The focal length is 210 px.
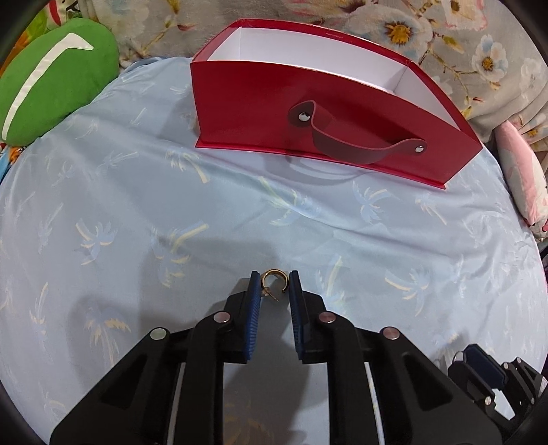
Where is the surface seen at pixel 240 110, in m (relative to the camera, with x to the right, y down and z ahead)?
(-0.028, -0.094, 0.159)

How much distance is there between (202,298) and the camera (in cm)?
11.8

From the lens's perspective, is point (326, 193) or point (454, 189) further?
point (454, 189)

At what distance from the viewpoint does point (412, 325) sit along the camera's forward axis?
12.2 centimetres

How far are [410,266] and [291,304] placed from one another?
11.7cm

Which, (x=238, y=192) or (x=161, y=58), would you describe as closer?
(x=238, y=192)

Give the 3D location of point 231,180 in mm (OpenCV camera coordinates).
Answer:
(-35, -34, 170)

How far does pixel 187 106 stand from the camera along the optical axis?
0.229 m

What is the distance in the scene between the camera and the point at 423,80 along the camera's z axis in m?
0.231

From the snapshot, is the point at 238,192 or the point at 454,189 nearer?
the point at 238,192

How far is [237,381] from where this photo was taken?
0.094m

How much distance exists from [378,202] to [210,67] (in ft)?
0.614

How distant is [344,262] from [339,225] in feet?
0.103

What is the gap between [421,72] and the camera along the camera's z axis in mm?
230

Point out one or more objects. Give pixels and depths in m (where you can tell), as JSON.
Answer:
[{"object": "grey floral blanket", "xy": [445, 41]}, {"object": "green cushion", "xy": [51, 86]}, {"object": "pink pillow", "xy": [521, 178]}, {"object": "red box", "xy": [260, 113], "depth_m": 0.162}, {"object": "strap handle", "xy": [358, 155], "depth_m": 0.156}, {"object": "small gold hoop earring", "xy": [273, 277]}]

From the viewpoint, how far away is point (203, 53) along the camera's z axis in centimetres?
13.3

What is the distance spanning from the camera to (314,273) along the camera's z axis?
0.452 feet
